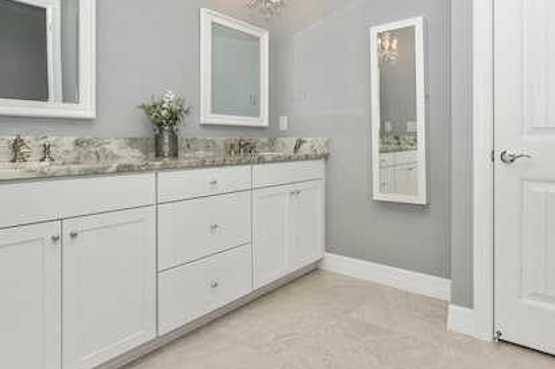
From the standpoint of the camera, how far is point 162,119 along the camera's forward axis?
2.23 meters

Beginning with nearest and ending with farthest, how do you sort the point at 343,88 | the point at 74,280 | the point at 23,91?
the point at 74,280, the point at 23,91, the point at 343,88

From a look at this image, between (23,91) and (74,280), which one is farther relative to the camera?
(23,91)

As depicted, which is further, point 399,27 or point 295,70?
point 295,70

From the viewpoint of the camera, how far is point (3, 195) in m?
1.35

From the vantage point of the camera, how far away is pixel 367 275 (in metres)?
2.70

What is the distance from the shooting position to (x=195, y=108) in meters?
2.56

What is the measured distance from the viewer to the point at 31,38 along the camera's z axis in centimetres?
184

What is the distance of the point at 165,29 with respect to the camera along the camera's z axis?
7.64ft

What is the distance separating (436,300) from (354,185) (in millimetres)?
944

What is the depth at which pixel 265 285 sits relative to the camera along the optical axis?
243 cm

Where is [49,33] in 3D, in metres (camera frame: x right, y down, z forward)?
(-1.15, -0.78, 1.88)

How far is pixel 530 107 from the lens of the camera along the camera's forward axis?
1616mm

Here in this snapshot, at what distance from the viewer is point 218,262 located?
2.10m

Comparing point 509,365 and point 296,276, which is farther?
point 296,276

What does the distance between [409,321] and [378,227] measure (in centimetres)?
69

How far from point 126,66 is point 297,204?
1.41m

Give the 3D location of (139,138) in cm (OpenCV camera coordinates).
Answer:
(-82, -29, 226)

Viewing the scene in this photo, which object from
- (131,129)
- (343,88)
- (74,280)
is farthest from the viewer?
(343,88)

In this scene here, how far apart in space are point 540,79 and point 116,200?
2033 millimetres

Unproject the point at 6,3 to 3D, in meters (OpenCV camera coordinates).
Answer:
(-1.27, -0.87, 1.75)

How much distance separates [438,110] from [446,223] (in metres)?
0.74

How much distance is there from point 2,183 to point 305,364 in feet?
4.67
